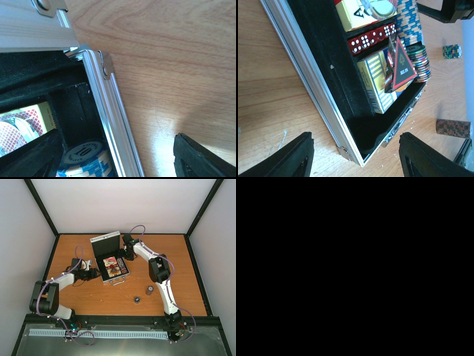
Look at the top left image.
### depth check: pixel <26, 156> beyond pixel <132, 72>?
no

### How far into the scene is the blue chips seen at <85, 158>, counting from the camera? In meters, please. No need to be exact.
0.09

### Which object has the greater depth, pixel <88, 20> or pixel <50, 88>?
pixel <88, 20>

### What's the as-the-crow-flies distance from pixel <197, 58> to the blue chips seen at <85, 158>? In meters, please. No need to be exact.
0.09

